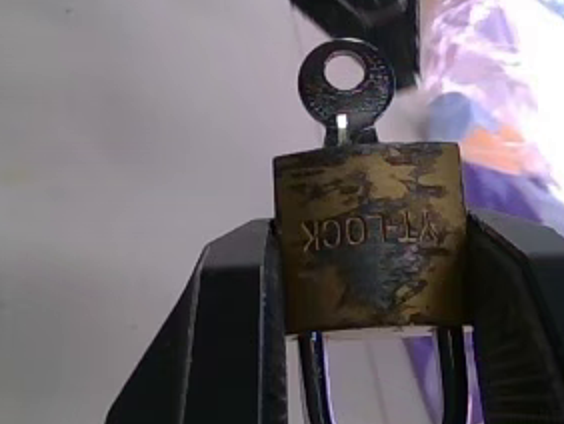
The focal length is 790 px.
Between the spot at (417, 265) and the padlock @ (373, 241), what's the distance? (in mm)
Close to 6 mm.
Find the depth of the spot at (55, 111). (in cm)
The camera is 27.2 cm from the spot at (55, 111).
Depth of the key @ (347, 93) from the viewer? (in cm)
Close to 11.2 cm.
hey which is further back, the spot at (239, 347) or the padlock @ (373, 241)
That's the padlock @ (373, 241).
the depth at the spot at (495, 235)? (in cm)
The depth is 9.2 cm.
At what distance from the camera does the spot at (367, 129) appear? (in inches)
Approximately 4.4 in.
